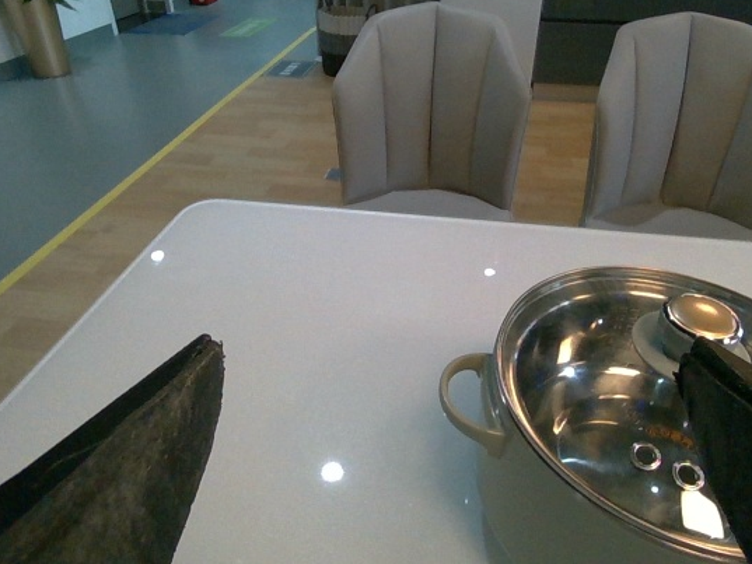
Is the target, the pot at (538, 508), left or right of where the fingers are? The pot at (538, 508)? right.
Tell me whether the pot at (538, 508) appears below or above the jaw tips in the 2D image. The pot at (538, 508) appears below the jaw tips in the 2D image.
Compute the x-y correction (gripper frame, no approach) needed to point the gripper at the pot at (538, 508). Move 8 cm right and 24 cm down.
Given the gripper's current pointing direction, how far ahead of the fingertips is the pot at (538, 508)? That'd be 13 cm.
